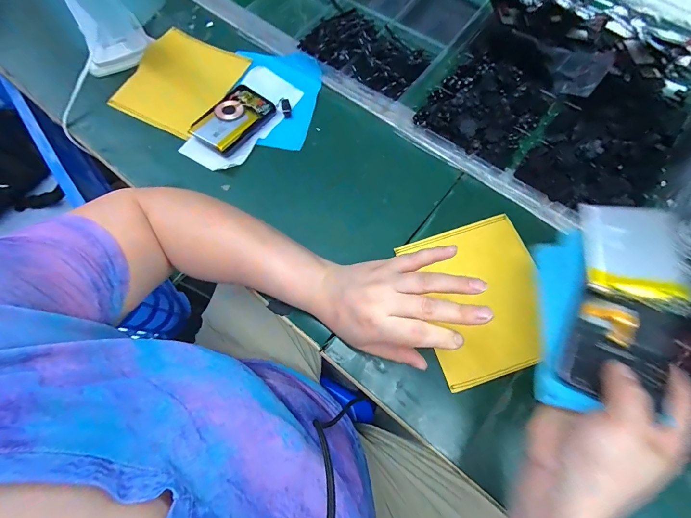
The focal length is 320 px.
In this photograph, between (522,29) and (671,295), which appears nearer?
(671,295)

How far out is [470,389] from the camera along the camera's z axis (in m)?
0.338

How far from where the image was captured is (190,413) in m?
0.225

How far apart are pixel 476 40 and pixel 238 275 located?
1.632 ft

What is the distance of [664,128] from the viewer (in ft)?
1.358

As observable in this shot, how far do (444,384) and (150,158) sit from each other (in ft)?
1.587

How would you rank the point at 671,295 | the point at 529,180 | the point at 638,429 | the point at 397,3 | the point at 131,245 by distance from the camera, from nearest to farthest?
the point at 638,429 → the point at 671,295 → the point at 131,245 → the point at 529,180 → the point at 397,3

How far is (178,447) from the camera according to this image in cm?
21.6

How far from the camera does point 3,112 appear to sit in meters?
0.607

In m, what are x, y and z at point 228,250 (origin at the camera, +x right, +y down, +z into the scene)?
(-0.117, -0.009, 0.320)

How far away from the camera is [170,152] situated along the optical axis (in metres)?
0.447

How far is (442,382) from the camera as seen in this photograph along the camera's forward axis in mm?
341

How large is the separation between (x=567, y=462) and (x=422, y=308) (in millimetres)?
151

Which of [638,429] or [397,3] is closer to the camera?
[638,429]

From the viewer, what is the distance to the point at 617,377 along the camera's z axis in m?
0.242

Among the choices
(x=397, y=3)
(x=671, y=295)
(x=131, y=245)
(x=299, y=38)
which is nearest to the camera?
(x=671, y=295)

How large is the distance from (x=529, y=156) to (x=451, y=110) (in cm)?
11.8

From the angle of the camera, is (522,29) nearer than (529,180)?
No

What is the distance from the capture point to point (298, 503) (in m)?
0.235

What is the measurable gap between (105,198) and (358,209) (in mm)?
313

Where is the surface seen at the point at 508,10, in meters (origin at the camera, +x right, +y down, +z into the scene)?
(0.257, -0.392, 0.503)

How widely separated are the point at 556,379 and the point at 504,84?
1.255ft

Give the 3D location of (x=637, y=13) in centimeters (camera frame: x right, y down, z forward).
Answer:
(46.4, -39.0, 50.7)
